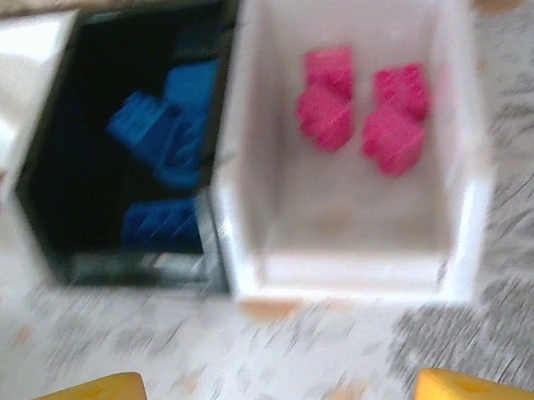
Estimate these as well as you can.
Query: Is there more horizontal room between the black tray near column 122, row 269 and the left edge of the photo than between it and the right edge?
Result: No
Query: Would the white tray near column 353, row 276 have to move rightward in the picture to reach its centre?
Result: No
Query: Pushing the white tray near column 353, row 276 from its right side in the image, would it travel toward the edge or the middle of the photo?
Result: The middle
